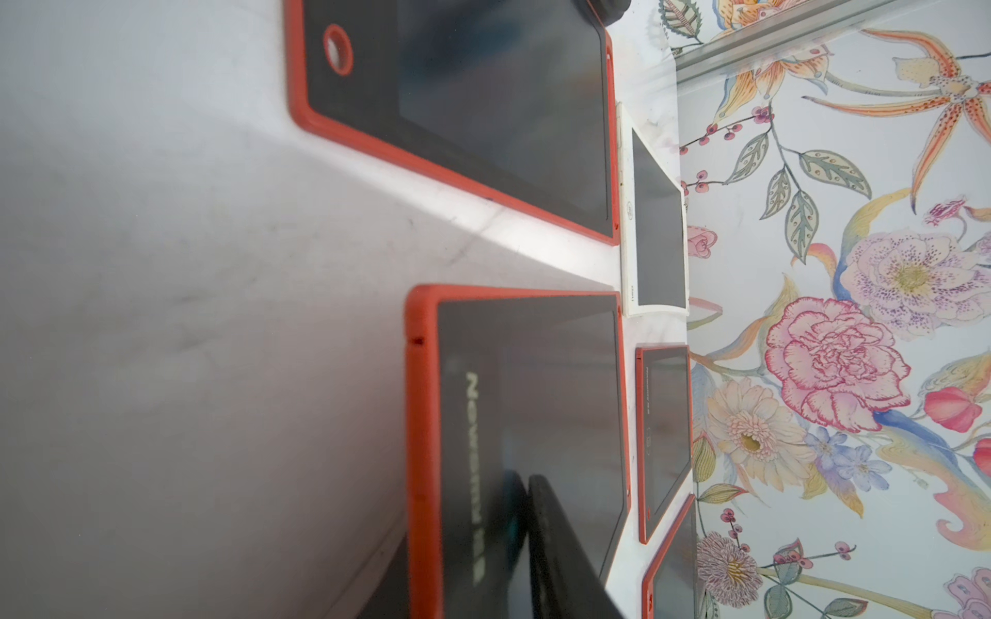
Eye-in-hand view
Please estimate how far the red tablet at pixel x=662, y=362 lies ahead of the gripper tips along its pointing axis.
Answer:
0.215 m.
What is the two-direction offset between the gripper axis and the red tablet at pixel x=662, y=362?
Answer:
Right: 0.167 m / down: 0.114 m.
